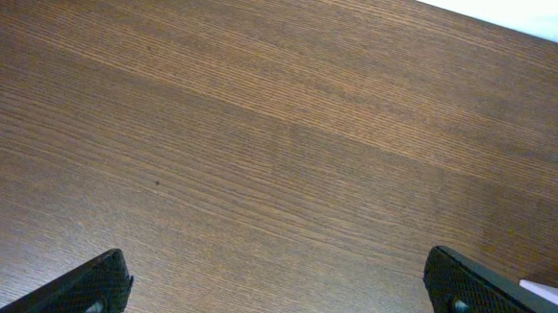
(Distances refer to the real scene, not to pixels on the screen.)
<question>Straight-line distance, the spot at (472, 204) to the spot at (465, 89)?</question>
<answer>4.3 inches</answer>
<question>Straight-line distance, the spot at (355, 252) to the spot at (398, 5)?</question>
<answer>9.5 inches</answer>
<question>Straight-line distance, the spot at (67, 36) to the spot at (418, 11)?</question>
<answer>13.4 inches</answer>
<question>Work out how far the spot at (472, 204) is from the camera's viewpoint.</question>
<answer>11.4 inches</answer>
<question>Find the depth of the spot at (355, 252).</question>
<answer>11.4 inches</answer>
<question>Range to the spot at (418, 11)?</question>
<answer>11.8 inches</answer>
